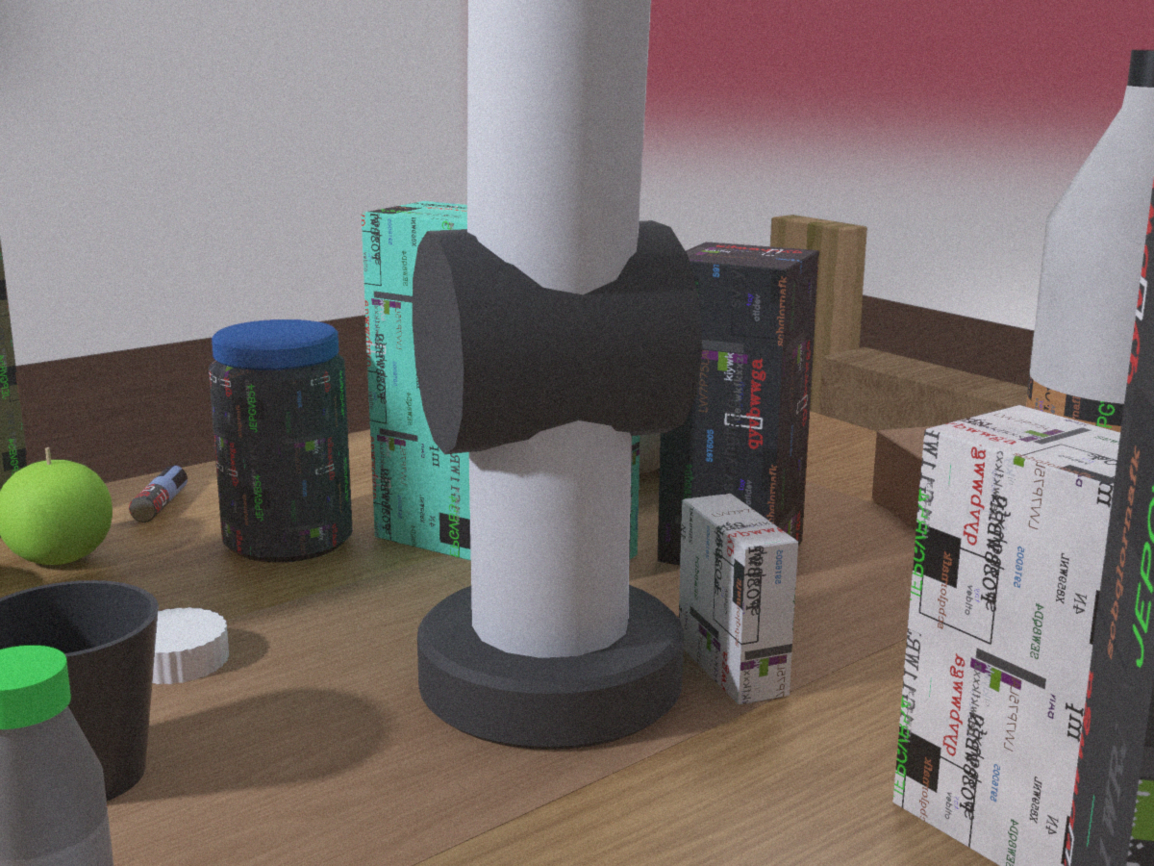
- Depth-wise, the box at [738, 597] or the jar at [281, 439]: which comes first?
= box
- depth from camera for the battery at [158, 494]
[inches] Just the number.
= 35.9
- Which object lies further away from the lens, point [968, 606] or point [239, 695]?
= point [239, 695]
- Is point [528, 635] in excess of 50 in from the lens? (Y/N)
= N.
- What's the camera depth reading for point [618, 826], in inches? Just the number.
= 22.5
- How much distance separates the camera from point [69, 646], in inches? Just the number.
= 24.4
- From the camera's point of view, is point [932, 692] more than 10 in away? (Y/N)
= Y.
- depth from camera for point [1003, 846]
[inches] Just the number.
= 21.3
